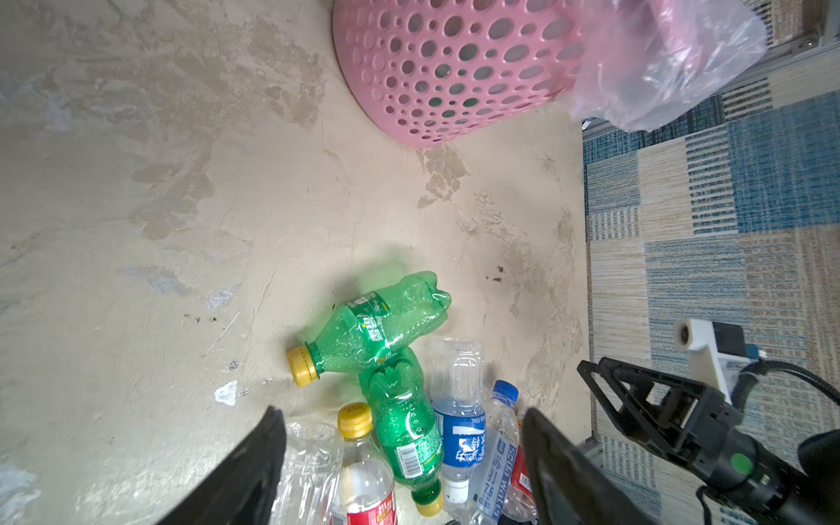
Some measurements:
Comparing the barcode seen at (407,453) with the green label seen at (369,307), the object farther away from the gripper's fingertips is the barcode.
Compared with the jaws, the pink bin seen at (447,66) is further to the right in the image.
Toward the pink bin seen at (447,66), the green label must move in the image in this vertical direction: up.
